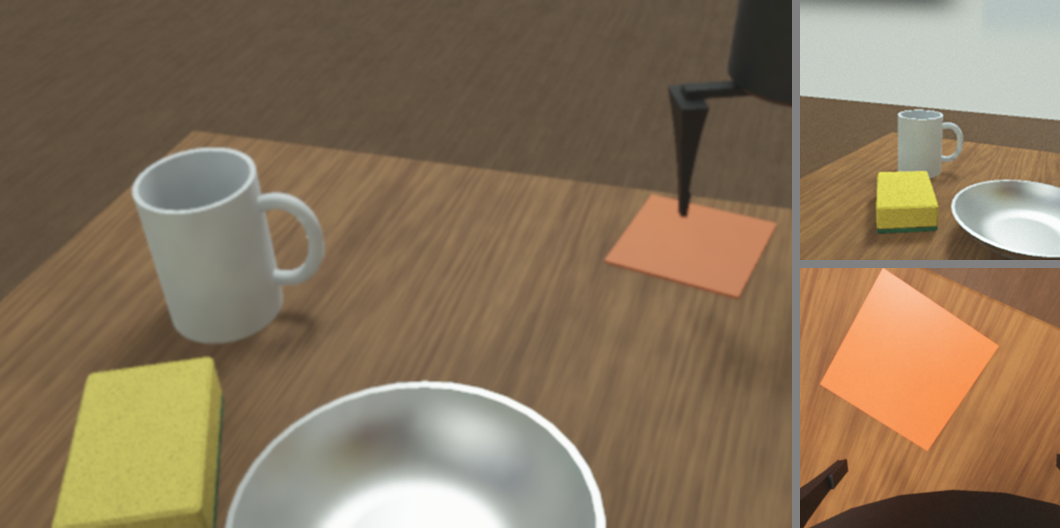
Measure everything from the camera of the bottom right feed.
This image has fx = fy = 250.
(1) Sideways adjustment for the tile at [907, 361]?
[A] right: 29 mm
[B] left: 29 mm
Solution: B
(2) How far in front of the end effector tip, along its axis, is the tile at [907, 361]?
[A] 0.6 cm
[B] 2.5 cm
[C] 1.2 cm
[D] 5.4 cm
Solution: D
